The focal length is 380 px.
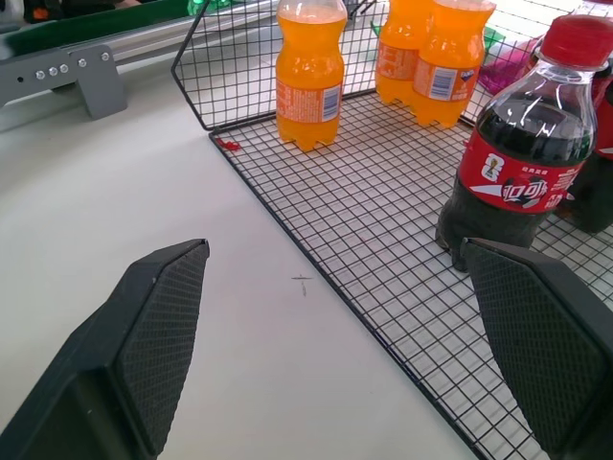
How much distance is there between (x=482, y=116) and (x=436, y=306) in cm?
12.3

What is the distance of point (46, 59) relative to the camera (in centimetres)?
34.8

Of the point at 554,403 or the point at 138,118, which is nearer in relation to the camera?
the point at 554,403

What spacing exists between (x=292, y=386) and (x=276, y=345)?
0.03 metres

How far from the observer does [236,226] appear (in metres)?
0.30

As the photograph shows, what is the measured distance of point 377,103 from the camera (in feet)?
1.50

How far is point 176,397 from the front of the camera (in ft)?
0.26

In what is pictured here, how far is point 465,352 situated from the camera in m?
0.23

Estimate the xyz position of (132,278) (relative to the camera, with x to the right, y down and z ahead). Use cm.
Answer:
(-3.3, 1.0, 7.4)

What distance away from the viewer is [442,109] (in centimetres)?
39.8

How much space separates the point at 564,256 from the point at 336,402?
21.5 cm

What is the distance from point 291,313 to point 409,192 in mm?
164

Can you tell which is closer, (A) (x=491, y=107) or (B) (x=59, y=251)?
(A) (x=491, y=107)

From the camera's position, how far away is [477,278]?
98 millimetres

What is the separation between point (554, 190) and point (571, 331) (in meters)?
0.18

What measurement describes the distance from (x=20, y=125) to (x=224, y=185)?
0.25m

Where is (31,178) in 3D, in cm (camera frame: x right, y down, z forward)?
(-24.2, -4.4, 33.2)

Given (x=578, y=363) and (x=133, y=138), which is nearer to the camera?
(x=578, y=363)

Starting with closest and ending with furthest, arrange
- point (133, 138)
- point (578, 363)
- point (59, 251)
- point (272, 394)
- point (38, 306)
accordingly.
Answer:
point (578, 363) → point (272, 394) → point (38, 306) → point (59, 251) → point (133, 138)

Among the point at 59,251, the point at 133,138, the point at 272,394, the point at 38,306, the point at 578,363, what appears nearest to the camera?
the point at 578,363

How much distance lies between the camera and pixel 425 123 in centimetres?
41.4

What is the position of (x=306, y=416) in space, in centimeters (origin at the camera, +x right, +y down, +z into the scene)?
(0.2, 10.0, 19.9)

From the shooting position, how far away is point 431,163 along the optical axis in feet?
1.21
